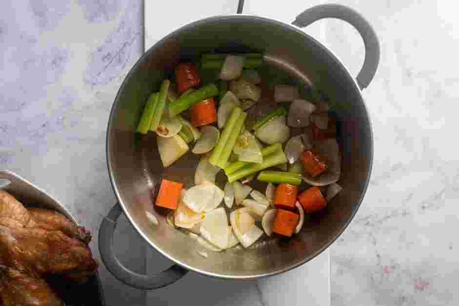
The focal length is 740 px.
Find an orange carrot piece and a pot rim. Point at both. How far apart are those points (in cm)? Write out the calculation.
Orange carrot piece: at (169, 194), depth ≈ 75.2 cm
Pot rim: at (148, 54), depth ≈ 69.3 cm
Offset in the image plane ≈ 13.5 cm
Depth offset = 75.2 - 69.3 = 5.9 cm
Distance = √(offset in the image plane² + depth offset²) = √(13.5² + 5.9²) = 14.7 cm
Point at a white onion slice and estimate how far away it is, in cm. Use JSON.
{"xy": [331, 163], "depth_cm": 76.1}
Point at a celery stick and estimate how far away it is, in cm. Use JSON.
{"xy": [258, 166], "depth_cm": 75.6}
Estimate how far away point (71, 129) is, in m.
0.760
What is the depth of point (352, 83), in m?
0.692
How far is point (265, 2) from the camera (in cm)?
75.8
